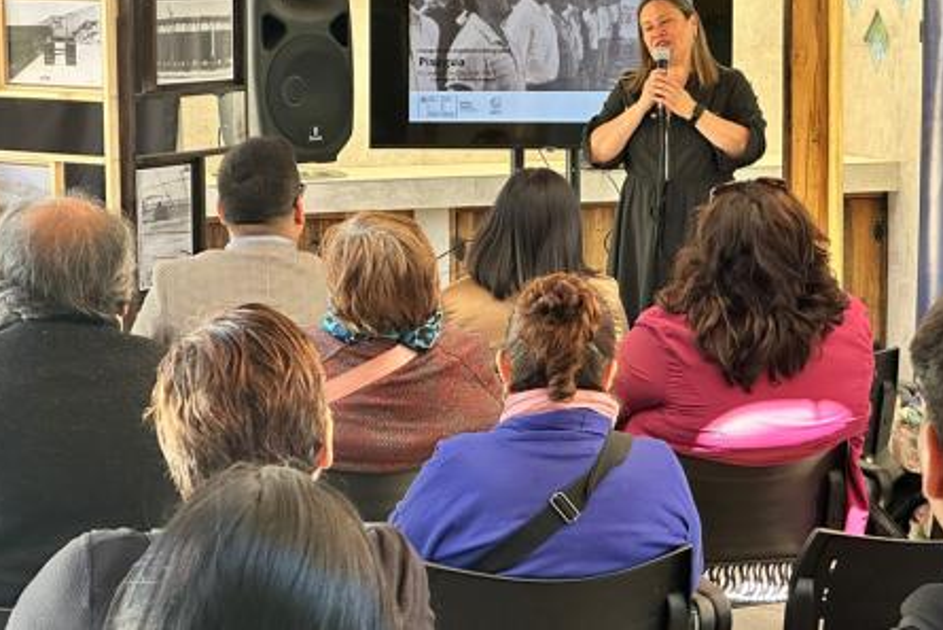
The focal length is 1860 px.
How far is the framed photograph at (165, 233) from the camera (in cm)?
562.5
